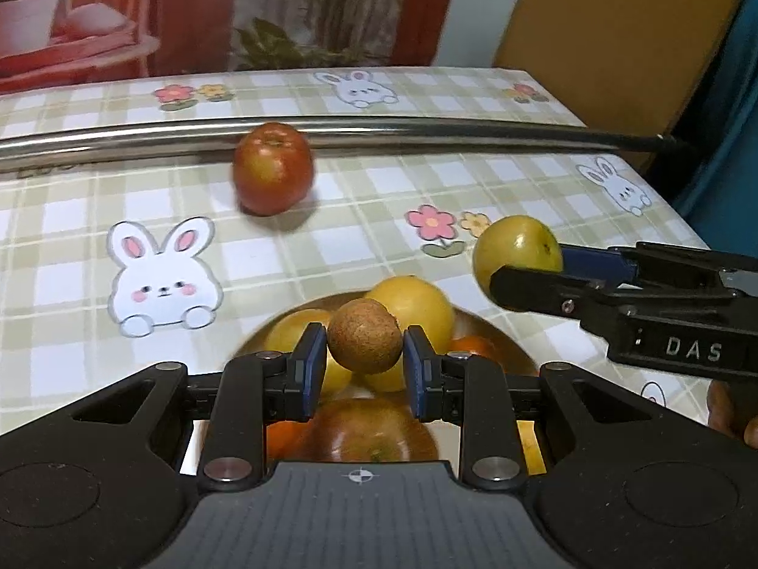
Operator: Jaw opening for the red apple? Tell me briefly.
Robot: Best guess: 2.2 inches.
Operator: What is the distance between the camera and the checked tablecloth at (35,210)? Tell me briefly.
Robot: Looks like 10.7 inches.
Operator: which one closer to camera, the small brown round fruit or the red apple? Answer in a sentence.
Robot: The small brown round fruit is the nearer one.
